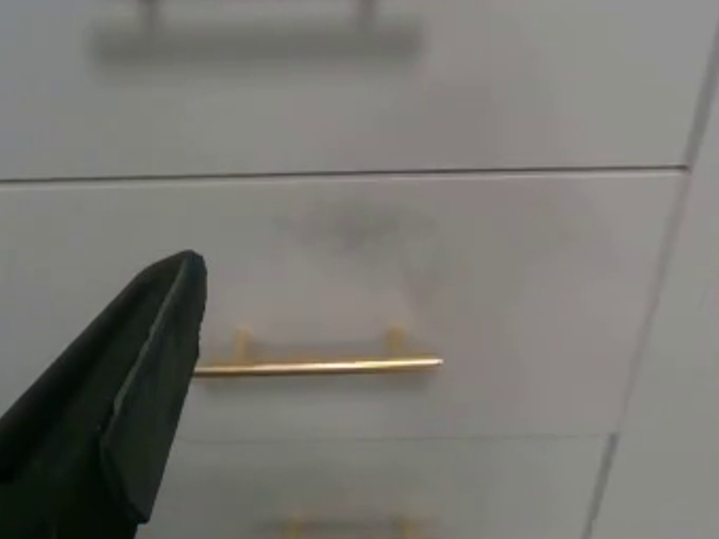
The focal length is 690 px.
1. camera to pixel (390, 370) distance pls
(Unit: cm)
41.0 cm
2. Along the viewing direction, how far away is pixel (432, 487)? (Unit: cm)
54.3 cm
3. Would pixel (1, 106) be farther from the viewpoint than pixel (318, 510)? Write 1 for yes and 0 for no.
0
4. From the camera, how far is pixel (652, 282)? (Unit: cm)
39.0 cm
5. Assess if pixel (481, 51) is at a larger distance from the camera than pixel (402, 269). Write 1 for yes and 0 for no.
0
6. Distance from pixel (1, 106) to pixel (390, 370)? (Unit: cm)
24.0 cm
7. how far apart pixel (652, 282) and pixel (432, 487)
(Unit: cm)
25.3 cm
